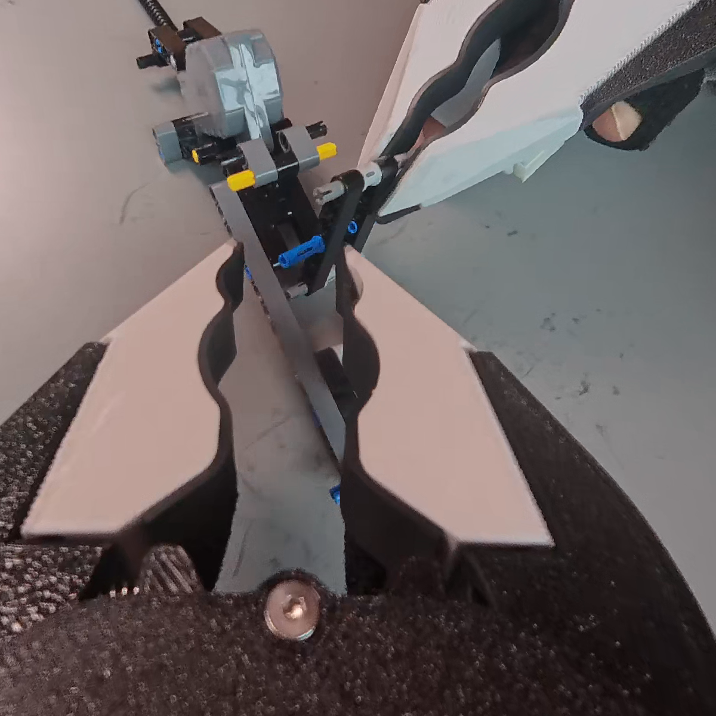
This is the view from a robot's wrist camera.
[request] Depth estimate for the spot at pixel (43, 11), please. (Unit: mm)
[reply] The camera is 178 mm from the spot at pixel (43, 11).
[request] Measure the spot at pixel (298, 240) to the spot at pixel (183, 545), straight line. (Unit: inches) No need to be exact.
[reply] About 5 in, straight-line.
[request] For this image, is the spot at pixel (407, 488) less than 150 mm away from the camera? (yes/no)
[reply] Yes.
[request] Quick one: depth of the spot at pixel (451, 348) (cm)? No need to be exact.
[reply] Its depth is about 10 cm.
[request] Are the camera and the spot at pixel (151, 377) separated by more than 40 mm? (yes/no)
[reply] Yes.
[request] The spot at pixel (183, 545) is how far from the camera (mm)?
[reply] I'd say 72 mm.
